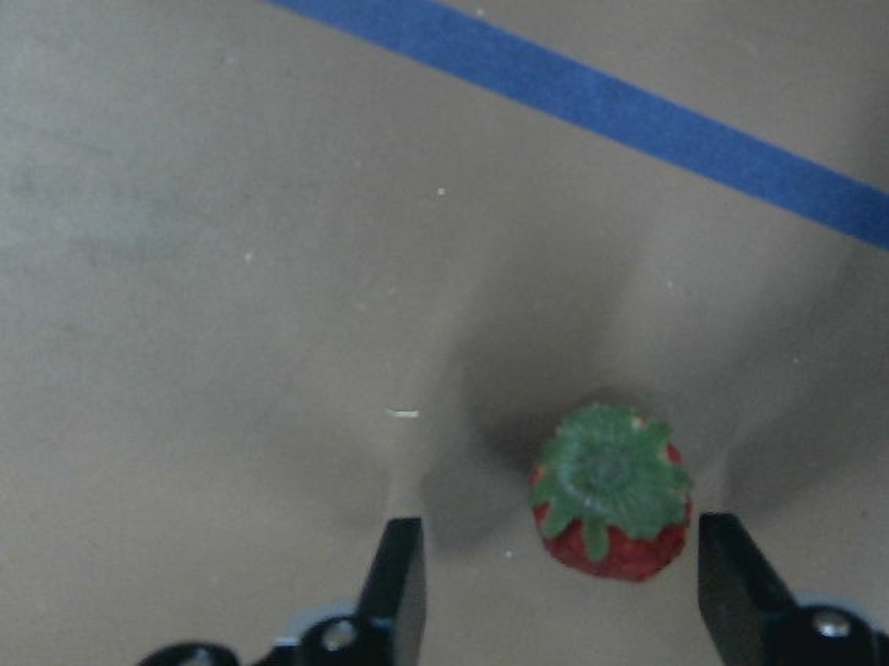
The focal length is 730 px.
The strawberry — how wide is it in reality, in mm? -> 31 mm
